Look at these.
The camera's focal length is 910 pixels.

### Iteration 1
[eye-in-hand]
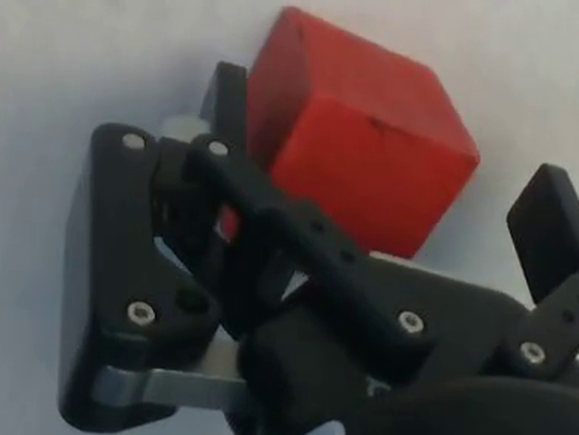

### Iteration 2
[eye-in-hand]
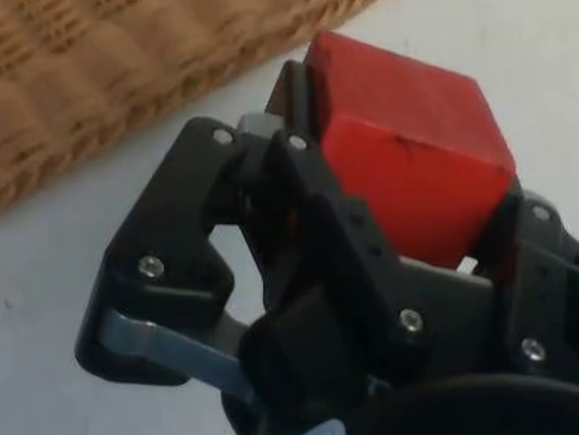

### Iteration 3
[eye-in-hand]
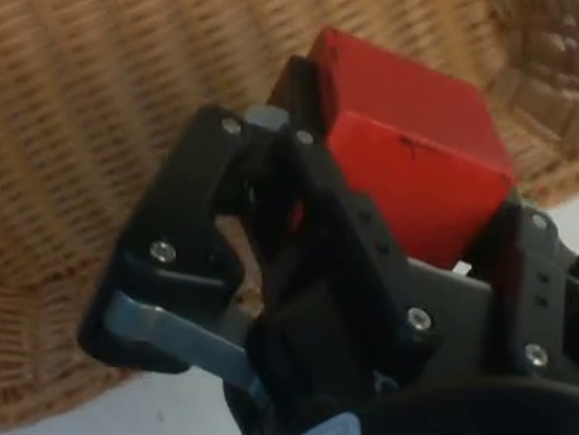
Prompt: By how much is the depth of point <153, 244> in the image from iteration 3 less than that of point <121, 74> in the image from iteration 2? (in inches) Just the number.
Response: 8.1

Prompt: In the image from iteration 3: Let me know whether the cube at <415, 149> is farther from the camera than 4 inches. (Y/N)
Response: Y

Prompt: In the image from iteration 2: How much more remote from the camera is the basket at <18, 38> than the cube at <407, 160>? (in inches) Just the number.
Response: 6.8

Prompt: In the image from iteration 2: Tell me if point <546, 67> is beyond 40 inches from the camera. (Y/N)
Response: N

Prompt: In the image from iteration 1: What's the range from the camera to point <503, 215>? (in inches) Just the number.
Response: 11.9

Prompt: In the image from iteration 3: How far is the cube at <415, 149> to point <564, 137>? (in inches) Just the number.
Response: 6.7

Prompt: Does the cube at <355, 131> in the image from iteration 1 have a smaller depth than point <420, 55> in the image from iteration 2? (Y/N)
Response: Y

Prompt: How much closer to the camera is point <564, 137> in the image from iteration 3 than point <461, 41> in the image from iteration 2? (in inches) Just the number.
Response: 2.6

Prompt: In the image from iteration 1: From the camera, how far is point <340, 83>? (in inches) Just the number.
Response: 8.6

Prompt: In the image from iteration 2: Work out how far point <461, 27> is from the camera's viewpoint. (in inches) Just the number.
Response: 16.4

